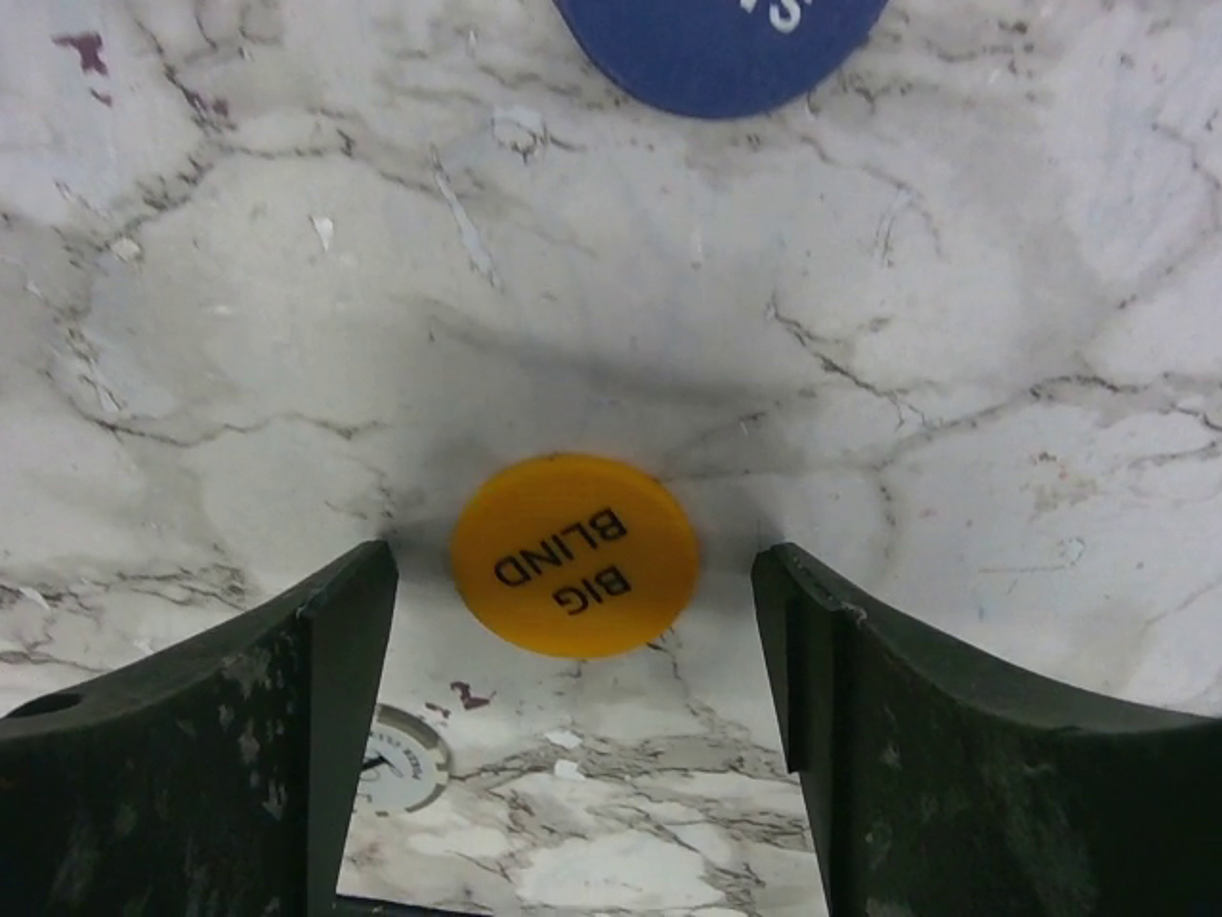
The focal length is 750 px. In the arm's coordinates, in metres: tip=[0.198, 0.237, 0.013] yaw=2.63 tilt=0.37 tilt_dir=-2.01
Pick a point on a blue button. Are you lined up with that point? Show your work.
Blue button: pixel (722, 48)
Where the gripper would land: (587, 562)
Error right in the picture ≈ 0.021 m
Error up in the picture ≈ 0.089 m
Picture right, in the arm's axes = (cos(yaw), sin(yaw)) = (cos(2.63), sin(2.63)) = (-0.872, 0.490)
Picture up, in the arm's axes = (-sin(yaw), cos(yaw)) = (-0.490, -0.872)
Move = error right × picture right + error up × picture up = 0.021 × (-0.872, 0.490) + 0.089 × (-0.490, -0.872) = (-0.062, -0.067) m
Goal = tip + move = (0.198, 0.237) + (-0.062, -0.067) = (0.136, 0.170) m
Distance to move = √((-0.062)² + (-0.067)²) = 0.091 m
Lined up (within 0.02 m)? 0.091 ≥ 0.02, so no
